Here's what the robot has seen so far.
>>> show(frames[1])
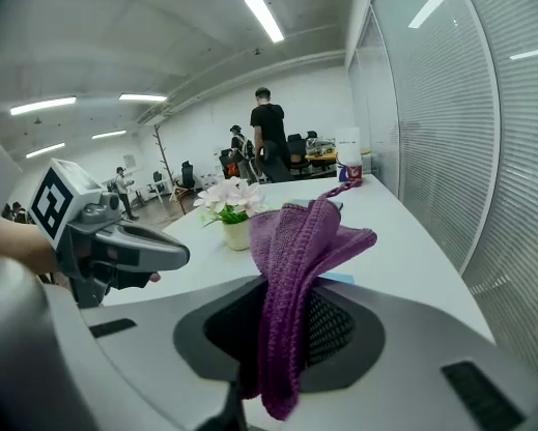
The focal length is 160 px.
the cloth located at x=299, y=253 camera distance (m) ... 0.10
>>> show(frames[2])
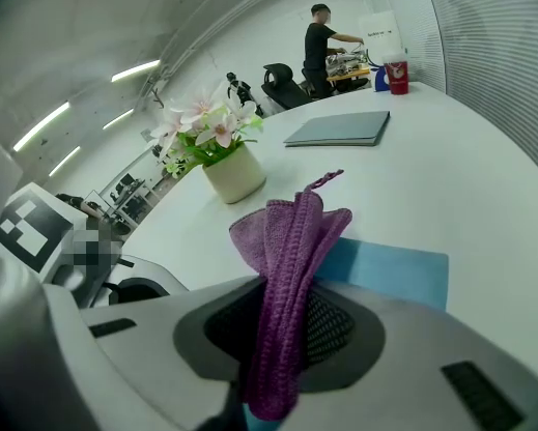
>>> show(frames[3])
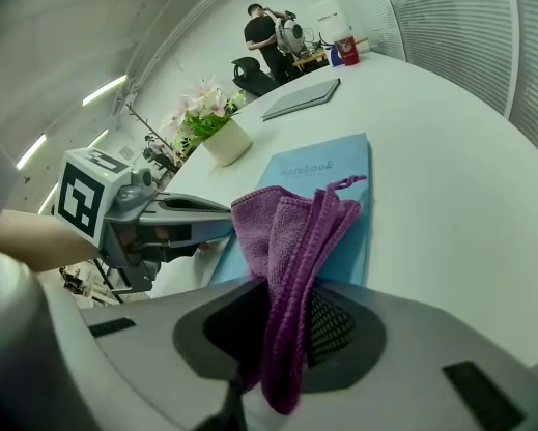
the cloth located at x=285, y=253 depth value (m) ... 0.10
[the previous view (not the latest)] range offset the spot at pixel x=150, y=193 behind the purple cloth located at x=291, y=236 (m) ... 4.03
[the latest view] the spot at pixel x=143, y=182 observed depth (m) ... 0.16
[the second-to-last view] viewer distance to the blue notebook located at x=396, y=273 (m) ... 0.09
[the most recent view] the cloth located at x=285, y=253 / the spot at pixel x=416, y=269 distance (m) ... 0.09
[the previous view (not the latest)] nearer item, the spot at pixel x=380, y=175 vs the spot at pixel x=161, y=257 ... spot at pixel x=380, y=175
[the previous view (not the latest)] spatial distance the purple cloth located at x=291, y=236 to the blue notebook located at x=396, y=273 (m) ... 0.08
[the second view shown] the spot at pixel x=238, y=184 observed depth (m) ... 0.27
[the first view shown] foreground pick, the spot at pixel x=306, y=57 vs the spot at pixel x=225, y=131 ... spot at pixel x=306, y=57
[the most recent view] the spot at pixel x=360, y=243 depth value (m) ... 0.11
